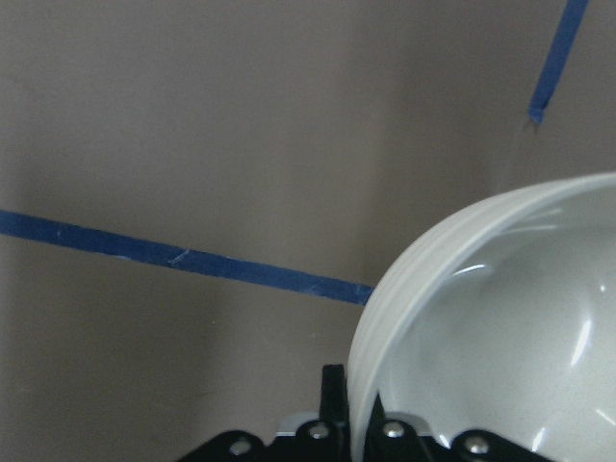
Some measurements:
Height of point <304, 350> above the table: 0.0 cm
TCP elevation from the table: 4.5 cm
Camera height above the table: 18.4 cm
